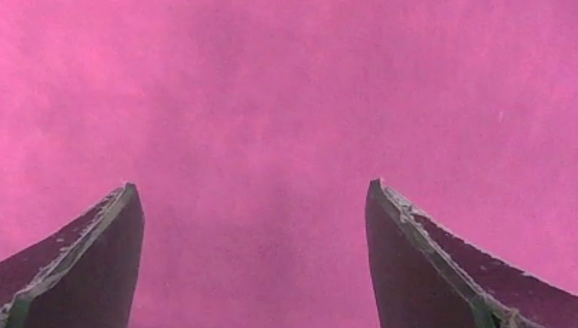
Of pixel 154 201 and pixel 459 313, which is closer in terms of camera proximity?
pixel 459 313

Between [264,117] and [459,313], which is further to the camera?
[264,117]

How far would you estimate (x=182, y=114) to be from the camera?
0.20 metres

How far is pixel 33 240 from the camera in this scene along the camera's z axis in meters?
0.19

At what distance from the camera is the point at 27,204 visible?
7.37 inches

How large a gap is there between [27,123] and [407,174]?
0.13 metres

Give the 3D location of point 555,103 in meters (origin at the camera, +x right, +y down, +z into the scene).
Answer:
(0.101, -0.023, 0.237)

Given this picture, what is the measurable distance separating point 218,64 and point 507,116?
4.35 inches

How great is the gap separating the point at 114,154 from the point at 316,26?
0.257 feet

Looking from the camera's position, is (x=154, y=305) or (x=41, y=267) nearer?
(x=41, y=267)

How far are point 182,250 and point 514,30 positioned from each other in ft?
0.47

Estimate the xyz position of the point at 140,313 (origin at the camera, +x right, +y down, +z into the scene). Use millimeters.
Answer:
(-50, 49, 205)

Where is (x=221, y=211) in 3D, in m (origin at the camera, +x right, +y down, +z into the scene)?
(-0.023, 0.016, 0.207)

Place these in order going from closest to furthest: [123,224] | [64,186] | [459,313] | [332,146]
[459,313]
[123,224]
[64,186]
[332,146]

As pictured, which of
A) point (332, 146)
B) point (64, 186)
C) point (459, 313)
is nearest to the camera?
point (459, 313)

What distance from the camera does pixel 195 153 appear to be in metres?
0.20

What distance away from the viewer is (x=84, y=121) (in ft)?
0.62

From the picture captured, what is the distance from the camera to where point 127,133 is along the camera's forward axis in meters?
0.19

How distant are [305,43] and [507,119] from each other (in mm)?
84

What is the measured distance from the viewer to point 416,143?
0.22 m

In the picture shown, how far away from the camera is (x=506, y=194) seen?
23.8cm

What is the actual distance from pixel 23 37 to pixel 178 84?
49mm

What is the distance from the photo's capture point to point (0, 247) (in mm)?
188
